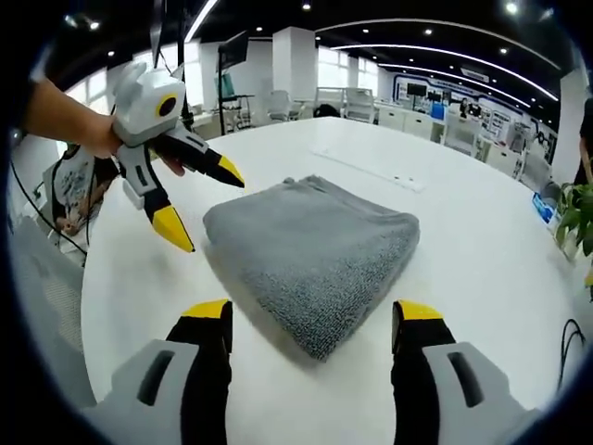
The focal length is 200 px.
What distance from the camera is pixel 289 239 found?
0.602 feet

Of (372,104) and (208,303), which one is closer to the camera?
(208,303)

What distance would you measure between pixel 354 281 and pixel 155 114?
0.794 feet

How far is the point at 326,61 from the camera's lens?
434.7 cm

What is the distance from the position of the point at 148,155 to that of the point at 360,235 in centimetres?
24.6

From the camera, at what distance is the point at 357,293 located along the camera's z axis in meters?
0.133

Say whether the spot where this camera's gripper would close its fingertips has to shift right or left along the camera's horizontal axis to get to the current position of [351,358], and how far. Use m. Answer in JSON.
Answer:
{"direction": "right", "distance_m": 0.024}

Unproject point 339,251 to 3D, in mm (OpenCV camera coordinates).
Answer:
(28, 28, 165)

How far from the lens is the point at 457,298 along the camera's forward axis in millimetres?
154

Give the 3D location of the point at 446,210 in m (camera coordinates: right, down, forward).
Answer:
(0.248, -0.014, 0.286)

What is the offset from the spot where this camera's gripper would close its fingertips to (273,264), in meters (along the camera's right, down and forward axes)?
(-0.038, -0.018, 0.027)

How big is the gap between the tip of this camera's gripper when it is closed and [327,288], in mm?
10

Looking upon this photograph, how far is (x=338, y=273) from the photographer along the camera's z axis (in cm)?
14.5

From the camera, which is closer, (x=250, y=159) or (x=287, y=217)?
(x=287, y=217)

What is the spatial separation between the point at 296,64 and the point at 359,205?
15.520ft

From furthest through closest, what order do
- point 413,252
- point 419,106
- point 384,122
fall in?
point 419,106 → point 384,122 → point 413,252

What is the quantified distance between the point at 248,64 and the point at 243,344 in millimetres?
5224

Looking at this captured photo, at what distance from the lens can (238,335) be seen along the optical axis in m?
0.140

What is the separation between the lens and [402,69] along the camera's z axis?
4884 mm

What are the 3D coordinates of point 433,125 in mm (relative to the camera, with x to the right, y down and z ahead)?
(1620, -1193, 1925)

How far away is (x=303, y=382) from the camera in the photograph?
0.109 meters

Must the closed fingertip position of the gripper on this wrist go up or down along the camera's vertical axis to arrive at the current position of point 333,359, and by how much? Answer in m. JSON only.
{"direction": "down", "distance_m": 0.055}

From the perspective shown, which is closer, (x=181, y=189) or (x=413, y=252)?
(x=413, y=252)

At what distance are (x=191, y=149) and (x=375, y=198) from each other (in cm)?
28.6

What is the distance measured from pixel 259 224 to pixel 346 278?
0.107m

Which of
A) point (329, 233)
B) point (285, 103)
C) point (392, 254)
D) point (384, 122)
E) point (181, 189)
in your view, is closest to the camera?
point (392, 254)

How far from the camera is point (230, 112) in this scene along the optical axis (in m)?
1.927
